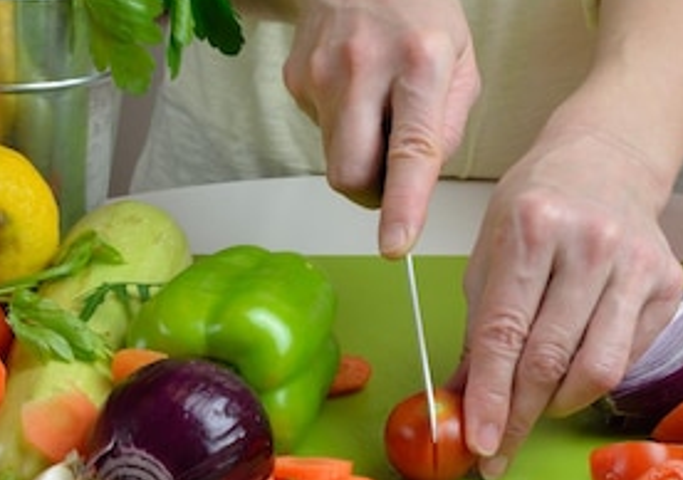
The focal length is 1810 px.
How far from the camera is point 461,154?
151 centimetres

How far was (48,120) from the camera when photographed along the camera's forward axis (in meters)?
1.19

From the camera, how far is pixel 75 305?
1100mm

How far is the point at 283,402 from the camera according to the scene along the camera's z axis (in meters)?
1.05

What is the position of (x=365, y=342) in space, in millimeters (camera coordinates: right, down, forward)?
(16, 68, 1201)

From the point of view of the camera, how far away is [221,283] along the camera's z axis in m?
1.07

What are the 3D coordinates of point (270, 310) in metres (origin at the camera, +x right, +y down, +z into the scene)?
(-0.04, 0.04, 1.05)

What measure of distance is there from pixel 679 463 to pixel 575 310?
0.10 m

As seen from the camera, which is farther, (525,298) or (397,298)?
(397,298)

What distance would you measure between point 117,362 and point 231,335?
66 mm

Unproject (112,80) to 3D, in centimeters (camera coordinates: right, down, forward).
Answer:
(-15, -11, 122)

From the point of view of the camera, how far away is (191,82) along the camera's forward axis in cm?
160

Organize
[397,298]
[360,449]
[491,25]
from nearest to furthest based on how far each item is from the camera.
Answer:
[360,449]
[397,298]
[491,25]

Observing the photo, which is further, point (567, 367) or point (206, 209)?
point (206, 209)

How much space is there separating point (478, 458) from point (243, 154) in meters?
0.64

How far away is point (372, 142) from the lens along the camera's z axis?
40.4 inches

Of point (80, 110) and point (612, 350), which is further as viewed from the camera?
point (80, 110)

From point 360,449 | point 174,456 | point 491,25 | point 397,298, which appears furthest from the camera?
point 491,25

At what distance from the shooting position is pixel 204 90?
5.23 ft

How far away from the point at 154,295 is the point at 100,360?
75mm

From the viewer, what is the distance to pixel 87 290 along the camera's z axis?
111 centimetres

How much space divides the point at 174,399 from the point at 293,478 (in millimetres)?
103

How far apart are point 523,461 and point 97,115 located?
397 millimetres
